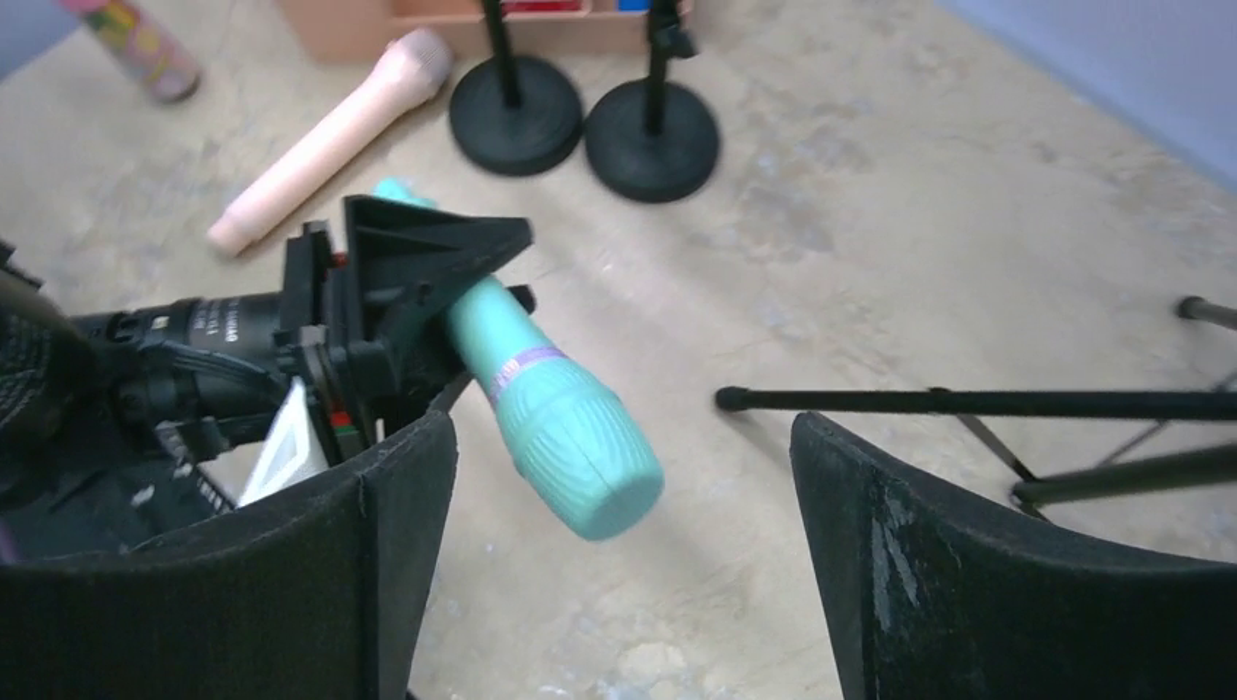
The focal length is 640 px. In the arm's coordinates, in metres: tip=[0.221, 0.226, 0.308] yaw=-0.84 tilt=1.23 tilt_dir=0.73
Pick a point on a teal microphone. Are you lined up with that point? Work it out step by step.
Teal microphone: pixel (578, 445)
Spot straight below the gripper: (625, 469)
Error right in the image ≈ -0.015 m
Error up in the image ≈ 0.008 m
Image right, in the arm's axes = (cos(yaw), sin(yaw)) = (cos(-0.84), sin(-0.84)) = (0.667, -0.745)
Image up, in the arm's axes = (-sin(yaw), cos(yaw)) = (0.745, 0.667)
Move = error right · image right + error up · image up = -0.015 · (0.667, -0.745) + 0.008 · (0.745, 0.667) = (-0.004, 0.017) m
New position = tip + move = (0.221, 0.226) + (-0.004, 0.017) = (0.217, 0.243) m
Distance to move = √((-0.004)² + 0.017²) = 0.017 m
Lined up (within 0.02 m)? 0.017 < 0.02, so yes
